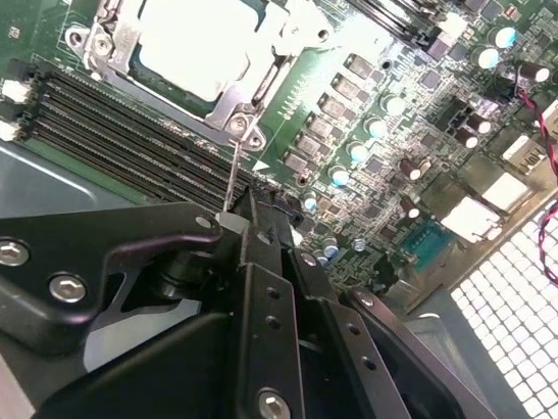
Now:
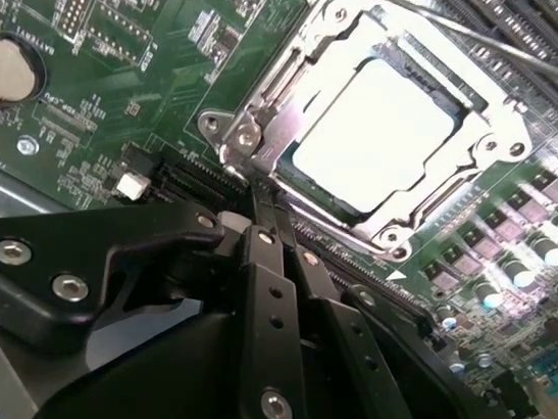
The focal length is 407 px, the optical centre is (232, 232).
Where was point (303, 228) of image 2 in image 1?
[171, 126]
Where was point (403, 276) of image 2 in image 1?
[266, 166]
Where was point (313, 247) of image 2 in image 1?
[184, 143]
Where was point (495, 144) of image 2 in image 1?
[298, 29]
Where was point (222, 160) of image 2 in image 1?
[89, 68]
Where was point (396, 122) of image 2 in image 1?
[211, 18]
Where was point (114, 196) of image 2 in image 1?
[5, 103]
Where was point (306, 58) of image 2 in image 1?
out of view
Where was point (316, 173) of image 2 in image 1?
[162, 70]
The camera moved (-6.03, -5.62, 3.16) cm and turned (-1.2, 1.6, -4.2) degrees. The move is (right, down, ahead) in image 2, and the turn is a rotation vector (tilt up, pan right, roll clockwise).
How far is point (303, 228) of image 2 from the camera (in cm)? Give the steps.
In image 1: (171, 126)
Lens distortion: small
Without the rotation = (171, 126) rotated by (1.2, -1.6, 4.2) degrees = (167, 112)
Parallax in x = 167 - 303 = -136 px
Pixels from centre = 167 - 232 = -65 px
Depth = (focal length · move right - pixels from centre · move ahead) / parallax = (407 · (-6.03) - (-65) · 3.16) / (-136) = (-2454.21 - (-205.4)) / (-136) = -2248.81 / (-136) = 16.5 cm
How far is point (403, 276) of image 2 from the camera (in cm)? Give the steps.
In image 1: (266, 166)
Lens distortion: small
Without the rotation = (266, 166) rotated by (1.2, -1.6, 4.2) degrees = (260, 160)
Parallax in x = 260 - 403 = -143 px
Pixels from centre = 260 - 232 = 28 px
Depth = (focal length · move right - pixels from centre · move ahead) / parallax = (407 · (-6.03) - 28 · 3.16) / (-143) = (-2454.21 - 88.48) / (-143) = -2542.69 / (-143) = 17.8 cm
